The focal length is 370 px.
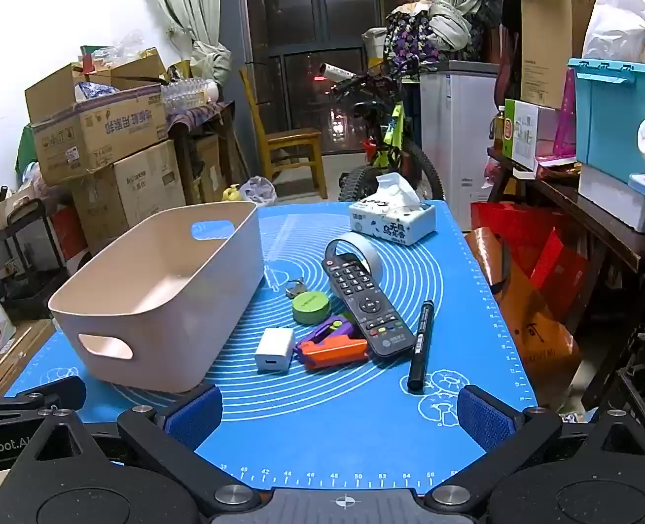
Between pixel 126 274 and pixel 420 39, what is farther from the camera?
pixel 420 39

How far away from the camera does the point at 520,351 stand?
696 millimetres

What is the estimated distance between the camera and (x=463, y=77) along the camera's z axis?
4.502 ft

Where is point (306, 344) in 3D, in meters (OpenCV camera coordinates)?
(-0.017, 0.089, 0.390)

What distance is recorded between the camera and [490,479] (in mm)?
55

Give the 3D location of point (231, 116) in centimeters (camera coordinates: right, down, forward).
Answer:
(-55.5, -89.2, 207.3)

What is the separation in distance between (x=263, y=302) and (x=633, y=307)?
0.800 metres

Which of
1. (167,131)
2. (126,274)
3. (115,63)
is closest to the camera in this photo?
(126,274)

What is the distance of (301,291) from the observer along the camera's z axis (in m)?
0.518

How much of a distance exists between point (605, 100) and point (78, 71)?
2184 mm

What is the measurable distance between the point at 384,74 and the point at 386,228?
1116 mm

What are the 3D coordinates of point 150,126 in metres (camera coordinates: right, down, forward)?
(-0.652, -0.524, 1.225)

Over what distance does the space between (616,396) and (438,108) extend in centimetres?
153.3

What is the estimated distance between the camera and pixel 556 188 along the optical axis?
2.761 feet

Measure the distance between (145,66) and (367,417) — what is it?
1.510 metres

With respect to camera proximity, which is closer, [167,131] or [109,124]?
[109,124]

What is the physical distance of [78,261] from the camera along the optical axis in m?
1.191

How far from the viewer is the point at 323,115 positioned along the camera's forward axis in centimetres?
328.9

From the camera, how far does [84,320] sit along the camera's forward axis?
0.315 m

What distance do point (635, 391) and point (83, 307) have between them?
882 mm

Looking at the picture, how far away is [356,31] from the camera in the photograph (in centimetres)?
286.3

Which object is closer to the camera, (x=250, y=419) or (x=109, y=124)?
(x=250, y=419)

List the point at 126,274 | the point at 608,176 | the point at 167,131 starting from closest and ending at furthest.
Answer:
the point at 126,274
the point at 608,176
the point at 167,131
